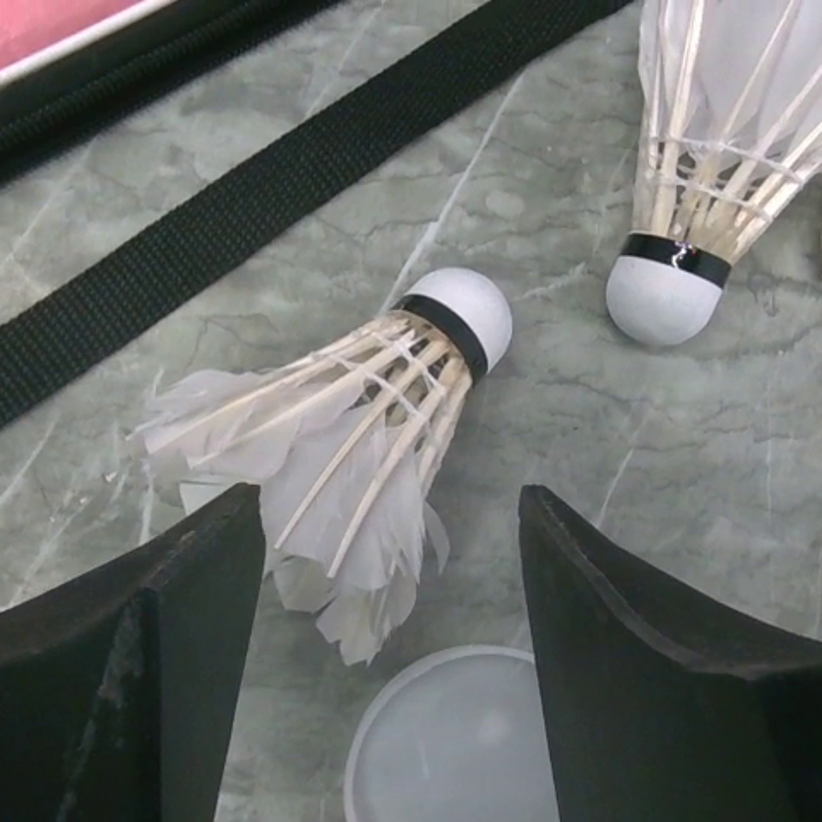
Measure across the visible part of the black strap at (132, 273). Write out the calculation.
Physical size ≈ 1.8 cm
Endpoints: (116, 248), (161, 318)
Size in the image = √((161 - 116)² + (318 - 248)²) = 83 px
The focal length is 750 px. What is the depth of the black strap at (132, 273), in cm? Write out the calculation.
Depth = focal length × physical size / size in the image = 750 × 1.8 / 83 = 16.3 cm
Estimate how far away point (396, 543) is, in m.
0.13
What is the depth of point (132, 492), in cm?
17.2
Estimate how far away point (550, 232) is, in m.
0.19
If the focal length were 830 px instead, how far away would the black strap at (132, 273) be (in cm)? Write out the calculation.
Depth = focal length × physical size / size in the image = 830 × 1.8 / 83 = 18.0 cm
